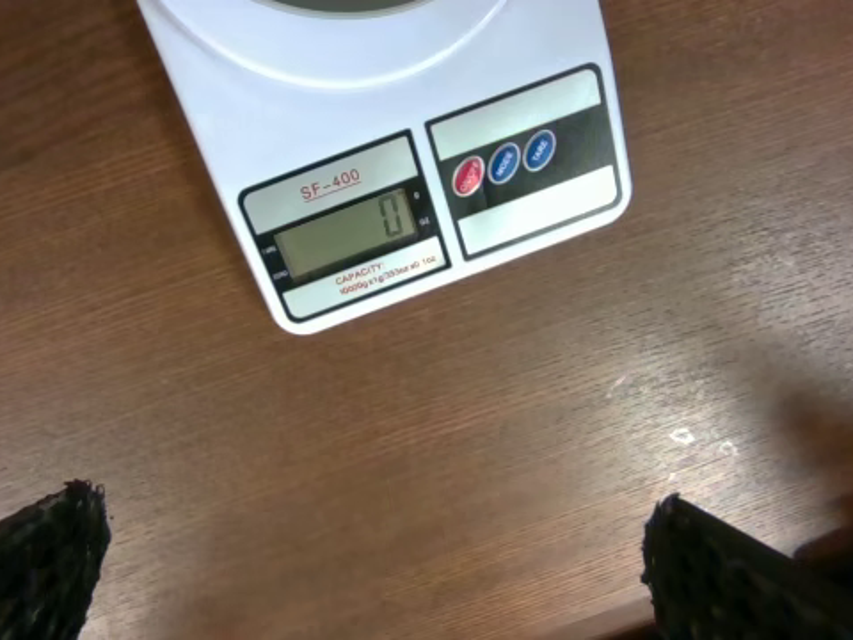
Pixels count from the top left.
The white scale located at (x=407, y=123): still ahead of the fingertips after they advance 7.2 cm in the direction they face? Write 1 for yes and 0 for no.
1
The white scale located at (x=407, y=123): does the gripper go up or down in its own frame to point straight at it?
up
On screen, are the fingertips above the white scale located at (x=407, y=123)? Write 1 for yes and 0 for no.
0
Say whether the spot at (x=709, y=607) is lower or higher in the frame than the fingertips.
lower
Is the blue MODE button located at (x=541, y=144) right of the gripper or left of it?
right
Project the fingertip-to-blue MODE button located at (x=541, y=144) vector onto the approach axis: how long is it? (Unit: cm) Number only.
15.6
